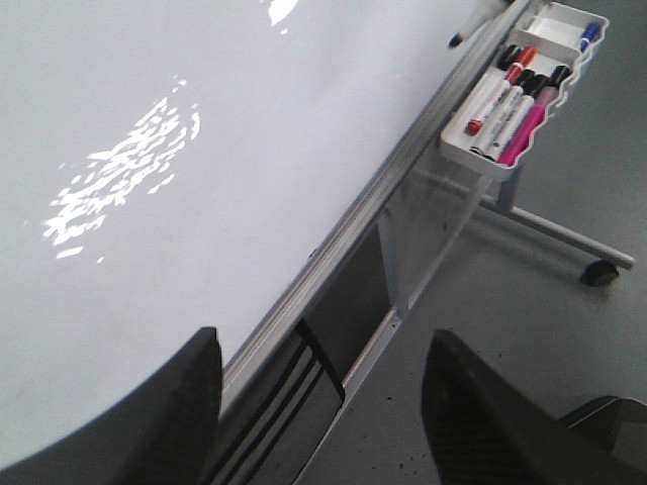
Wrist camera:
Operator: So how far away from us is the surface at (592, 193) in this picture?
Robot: The range from the camera to the surface at (592, 193) is 126.9 cm.
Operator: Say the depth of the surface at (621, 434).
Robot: The estimated depth of the surface at (621, 434) from the camera is 80.3 cm.
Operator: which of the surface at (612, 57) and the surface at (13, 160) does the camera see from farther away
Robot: Of the two, the surface at (612, 57) and the surface at (13, 160), the farther is the surface at (612, 57).
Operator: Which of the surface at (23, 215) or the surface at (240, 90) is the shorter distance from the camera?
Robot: Of the two, the surface at (23, 215) and the surface at (240, 90), the one nearest the camera is the surface at (23, 215).
